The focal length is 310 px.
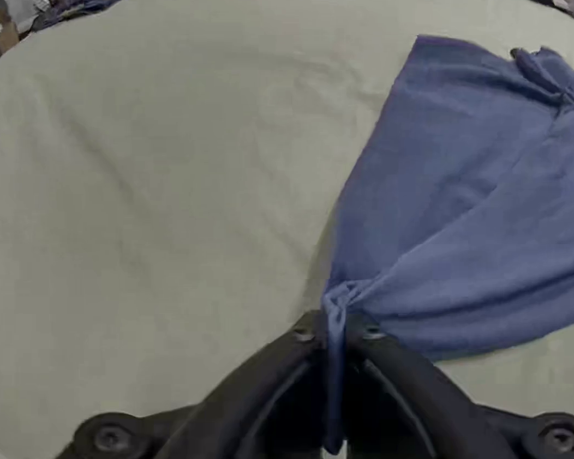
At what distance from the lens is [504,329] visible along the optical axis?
0.14m

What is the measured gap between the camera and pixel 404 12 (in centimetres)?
46.8

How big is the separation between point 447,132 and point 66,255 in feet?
1.06

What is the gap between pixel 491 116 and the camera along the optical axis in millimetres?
249

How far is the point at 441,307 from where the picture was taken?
0.491ft

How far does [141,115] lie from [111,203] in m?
0.12

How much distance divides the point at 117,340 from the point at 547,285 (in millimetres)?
263

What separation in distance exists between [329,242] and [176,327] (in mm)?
104

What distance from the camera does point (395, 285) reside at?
0.518 ft

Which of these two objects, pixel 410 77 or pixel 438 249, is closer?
pixel 438 249

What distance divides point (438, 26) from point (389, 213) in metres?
0.47

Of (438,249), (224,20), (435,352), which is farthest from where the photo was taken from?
(224,20)

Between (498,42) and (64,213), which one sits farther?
(498,42)

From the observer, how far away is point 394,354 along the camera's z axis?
0.09m

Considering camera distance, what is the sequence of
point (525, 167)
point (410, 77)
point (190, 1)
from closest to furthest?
point (525, 167)
point (410, 77)
point (190, 1)

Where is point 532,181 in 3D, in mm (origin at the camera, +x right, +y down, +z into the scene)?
(197, -32, 196)

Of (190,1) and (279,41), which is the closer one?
(279,41)

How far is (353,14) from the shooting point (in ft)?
1.48

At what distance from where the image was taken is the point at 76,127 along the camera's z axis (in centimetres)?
27.9

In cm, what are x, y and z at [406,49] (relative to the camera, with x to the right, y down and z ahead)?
(16.2, -24.6, 35.5)

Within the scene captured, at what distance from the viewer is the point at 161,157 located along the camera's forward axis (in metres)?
0.24

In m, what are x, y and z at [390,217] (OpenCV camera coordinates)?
(0.067, -0.007, 0.195)

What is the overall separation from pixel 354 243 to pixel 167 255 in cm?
11.8
